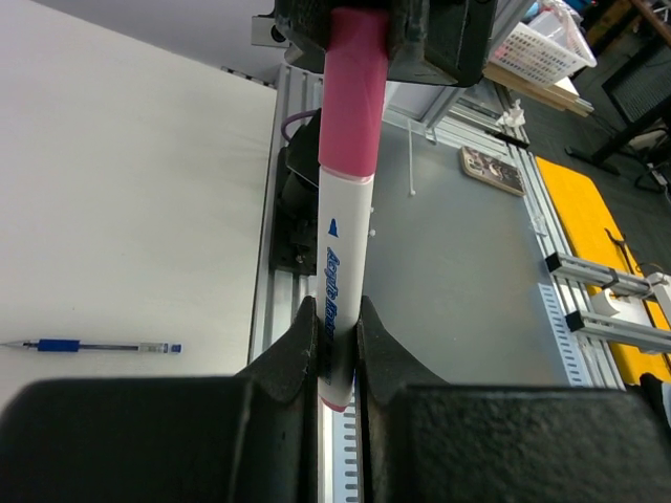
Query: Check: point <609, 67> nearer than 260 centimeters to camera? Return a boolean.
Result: false
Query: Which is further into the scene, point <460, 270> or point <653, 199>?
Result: point <653, 199>
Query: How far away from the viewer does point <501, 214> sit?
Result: 75.3 centimeters
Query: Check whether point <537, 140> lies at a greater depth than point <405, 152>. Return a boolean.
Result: true
